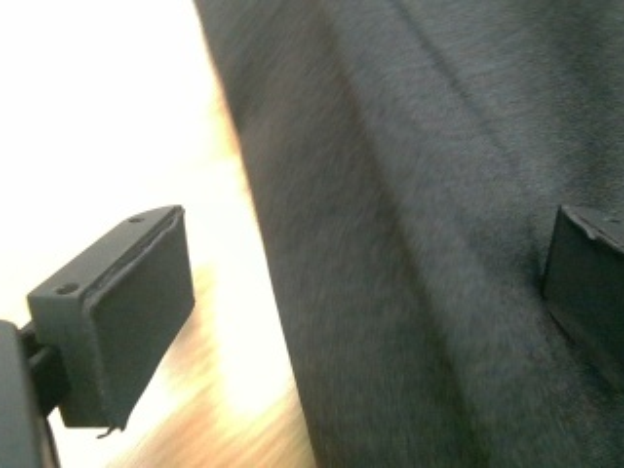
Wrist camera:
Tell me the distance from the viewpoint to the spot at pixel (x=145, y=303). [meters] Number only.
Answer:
0.084
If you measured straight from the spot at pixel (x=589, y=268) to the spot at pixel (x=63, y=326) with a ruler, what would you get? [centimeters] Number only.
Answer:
9.6
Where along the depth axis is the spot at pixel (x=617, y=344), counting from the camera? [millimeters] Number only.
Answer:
75
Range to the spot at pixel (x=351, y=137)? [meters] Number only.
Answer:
0.127
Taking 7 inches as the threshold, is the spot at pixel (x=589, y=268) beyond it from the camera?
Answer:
nope
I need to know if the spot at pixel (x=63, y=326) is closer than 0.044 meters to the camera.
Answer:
nope
